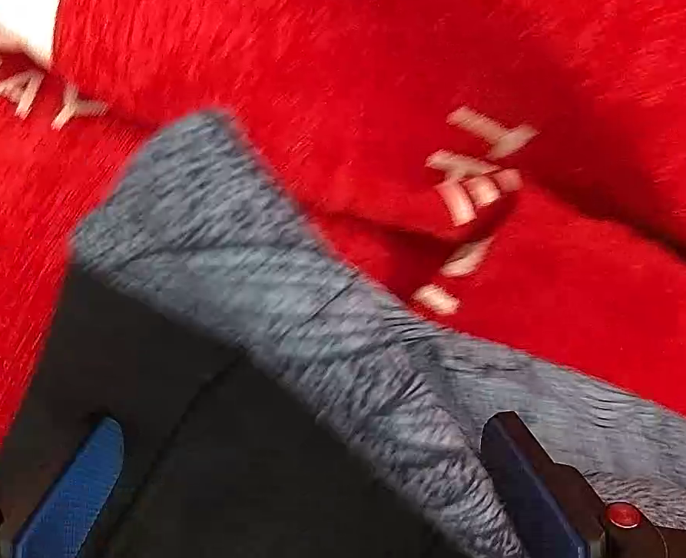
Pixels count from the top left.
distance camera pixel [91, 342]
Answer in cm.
12.3 cm
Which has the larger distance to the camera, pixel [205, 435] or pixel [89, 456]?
Pixel [205, 435]
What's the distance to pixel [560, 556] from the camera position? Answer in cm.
7.0 cm
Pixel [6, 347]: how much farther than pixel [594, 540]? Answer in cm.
5.8 cm
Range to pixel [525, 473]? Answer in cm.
9.0 cm
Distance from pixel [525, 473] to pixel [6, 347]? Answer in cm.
15.1 cm
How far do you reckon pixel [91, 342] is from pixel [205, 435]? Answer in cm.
4.4 cm
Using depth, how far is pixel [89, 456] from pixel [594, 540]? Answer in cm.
10.2 cm
